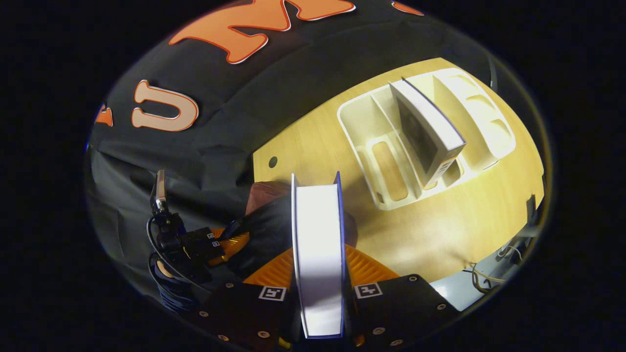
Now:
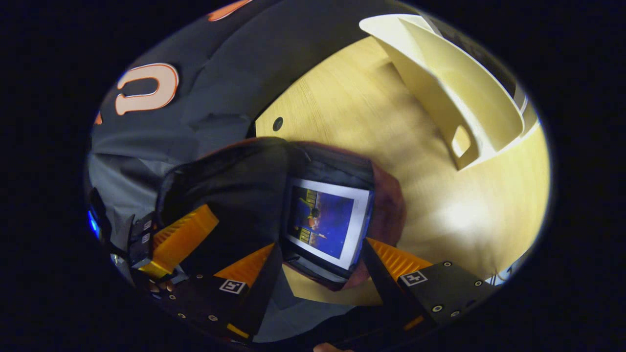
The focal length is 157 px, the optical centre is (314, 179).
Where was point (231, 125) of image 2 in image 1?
[232, 155]
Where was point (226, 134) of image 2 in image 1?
[229, 162]
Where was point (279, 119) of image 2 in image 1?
[274, 158]
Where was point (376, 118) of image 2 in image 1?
[343, 170]
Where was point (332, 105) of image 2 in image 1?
[314, 155]
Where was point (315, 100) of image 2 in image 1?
[303, 148]
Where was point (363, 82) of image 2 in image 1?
[339, 139]
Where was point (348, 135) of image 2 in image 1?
[323, 179]
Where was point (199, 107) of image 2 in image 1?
[210, 139]
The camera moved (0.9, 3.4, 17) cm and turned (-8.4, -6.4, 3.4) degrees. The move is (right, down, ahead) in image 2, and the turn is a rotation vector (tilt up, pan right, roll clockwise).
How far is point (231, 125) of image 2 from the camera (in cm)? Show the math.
In image 1: (232, 155)
Lens distortion: too large to triangulate
Estimated depth ≈ 54.3 cm
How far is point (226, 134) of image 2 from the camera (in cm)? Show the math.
In image 1: (229, 162)
Lens distortion: too large to triangulate
Estimated depth ≈ 54.5 cm
